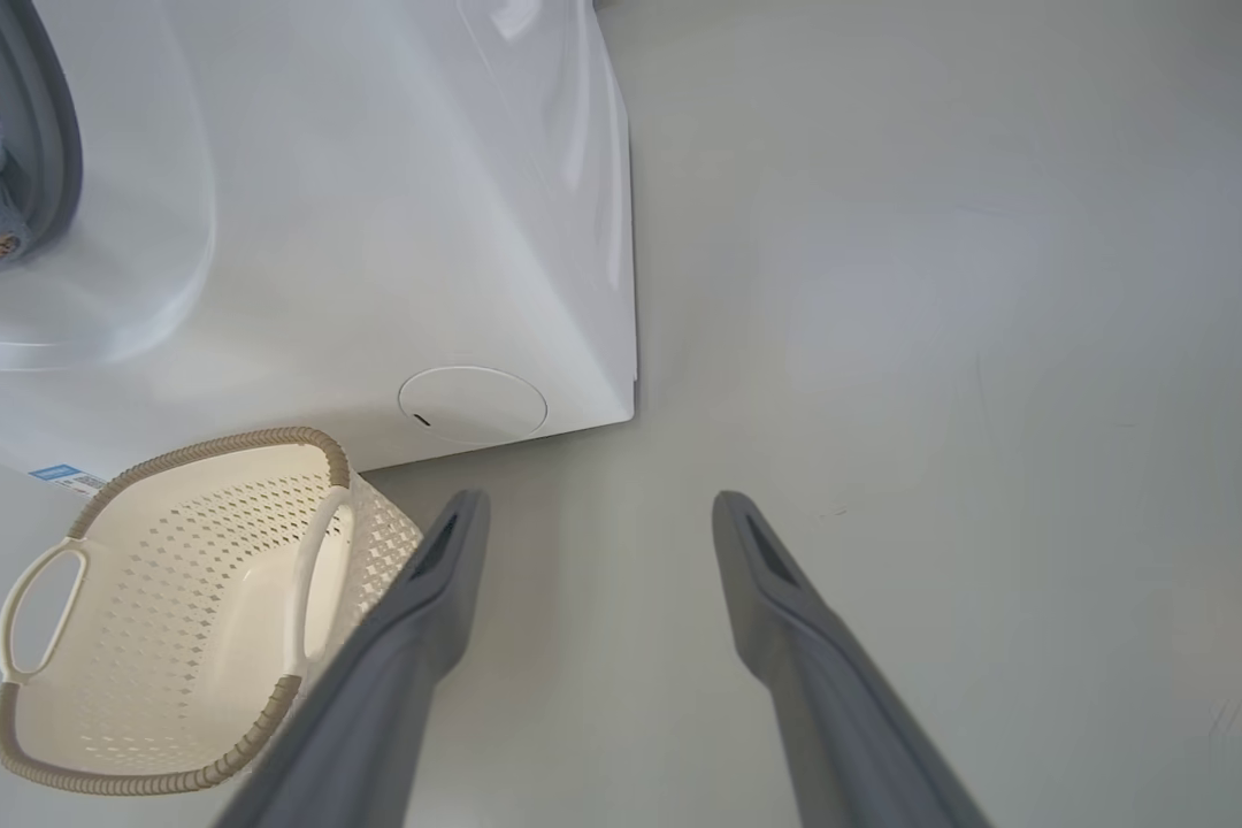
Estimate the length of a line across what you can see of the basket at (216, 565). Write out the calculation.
Actual size ~ 26.0 cm
Endpoints: (46, 784), (320, 432)
Size in pixels = sqrt((320 - 46)**2 + (784 - 432)**2) = 446 px
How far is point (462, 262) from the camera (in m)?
0.281
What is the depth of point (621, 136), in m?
0.544
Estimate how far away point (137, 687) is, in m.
0.428
